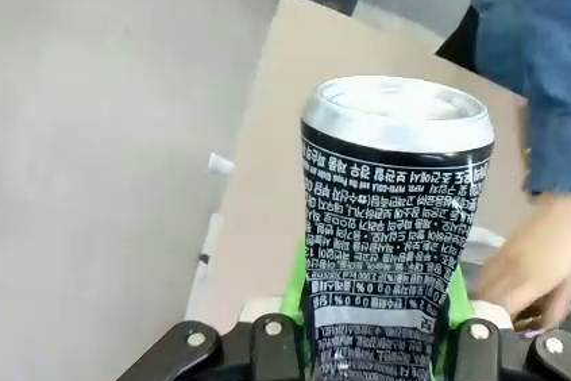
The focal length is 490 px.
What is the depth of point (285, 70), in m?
0.674
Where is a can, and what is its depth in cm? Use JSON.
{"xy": [396, 149], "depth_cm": 9.3}
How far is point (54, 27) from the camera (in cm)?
143.1
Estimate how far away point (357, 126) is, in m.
0.094
